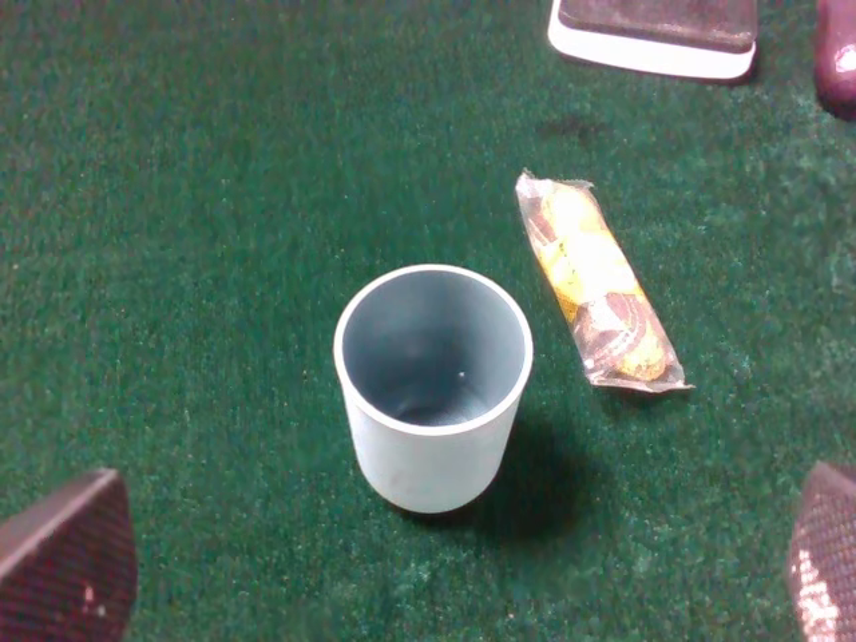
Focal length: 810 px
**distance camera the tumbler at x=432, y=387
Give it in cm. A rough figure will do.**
Roughly 38 cm.

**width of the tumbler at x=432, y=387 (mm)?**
Roughly 70 mm.

